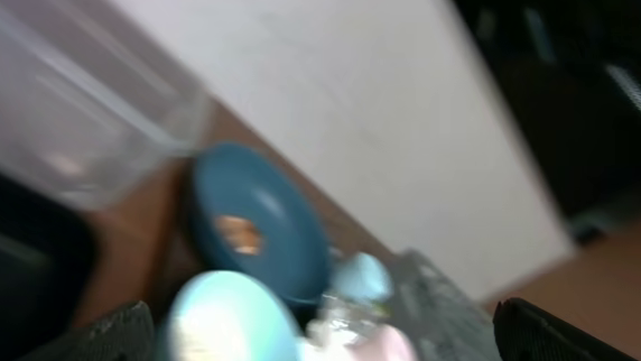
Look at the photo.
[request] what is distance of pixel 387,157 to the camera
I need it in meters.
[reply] Estimated at 0.709 m.
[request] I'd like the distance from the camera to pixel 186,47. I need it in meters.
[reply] Around 0.540 m.
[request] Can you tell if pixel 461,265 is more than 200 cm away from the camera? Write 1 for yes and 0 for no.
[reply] 0
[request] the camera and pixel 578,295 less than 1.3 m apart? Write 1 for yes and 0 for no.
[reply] 1
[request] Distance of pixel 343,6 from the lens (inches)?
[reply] 21.1 in from the camera.
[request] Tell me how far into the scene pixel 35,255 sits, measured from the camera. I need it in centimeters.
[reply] It's 22.1 cm away.
